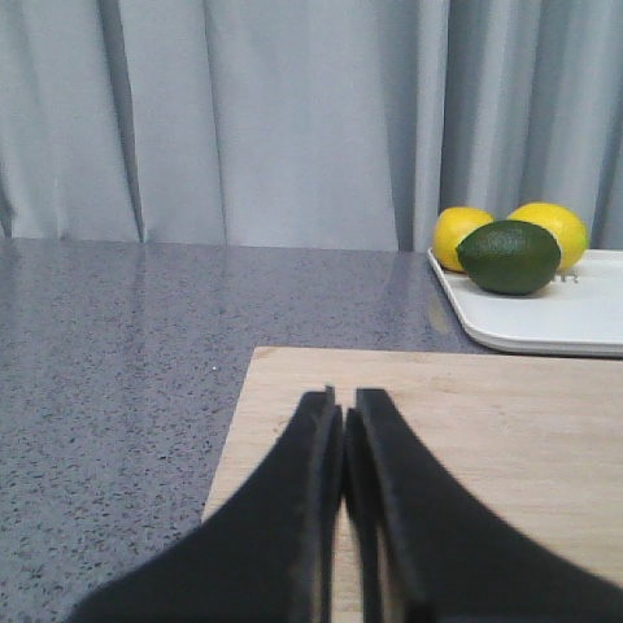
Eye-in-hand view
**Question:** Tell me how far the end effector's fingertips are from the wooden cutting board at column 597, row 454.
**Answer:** Roughly 21.3 cm

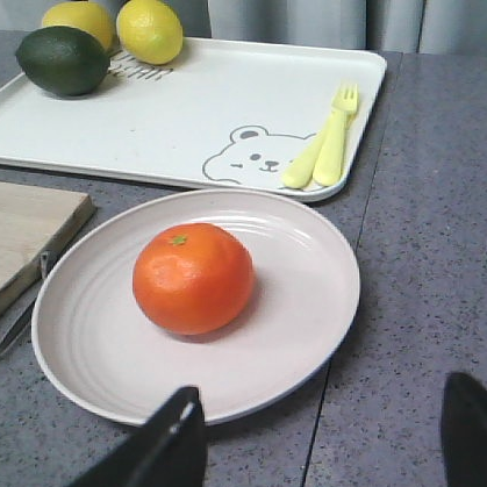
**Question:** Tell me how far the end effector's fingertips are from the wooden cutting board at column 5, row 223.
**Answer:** Roughly 38.8 cm

